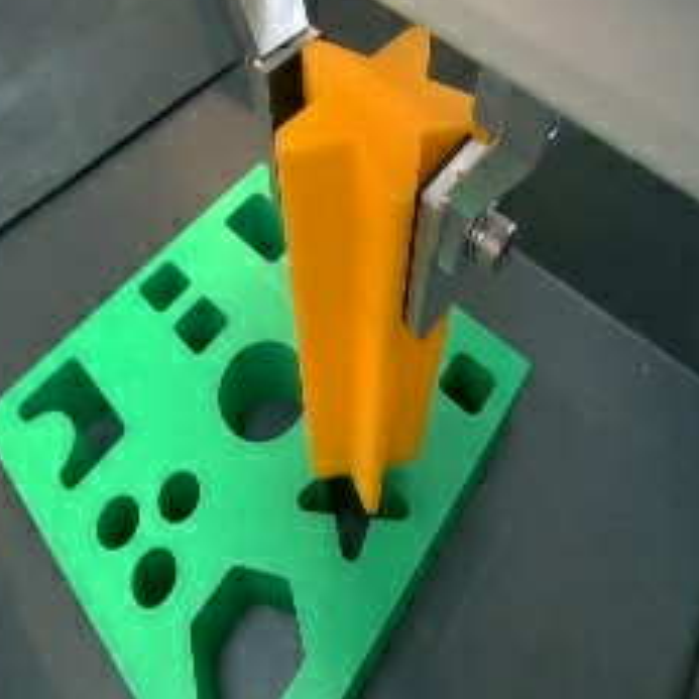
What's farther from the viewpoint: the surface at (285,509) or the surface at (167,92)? The more distant is the surface at (167,92).
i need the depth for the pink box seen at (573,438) I don't see any pink box in this image.
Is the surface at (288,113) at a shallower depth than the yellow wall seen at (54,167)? The camera can't see the yellow wall from here.
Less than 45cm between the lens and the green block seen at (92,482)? Yep.
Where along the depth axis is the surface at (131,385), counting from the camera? 27.5cm or so.
